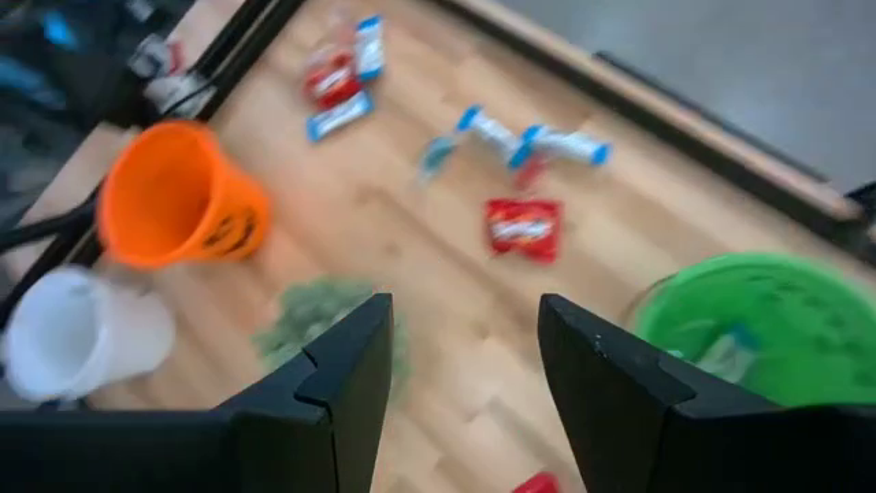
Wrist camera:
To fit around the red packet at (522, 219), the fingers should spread 7.6 cm.
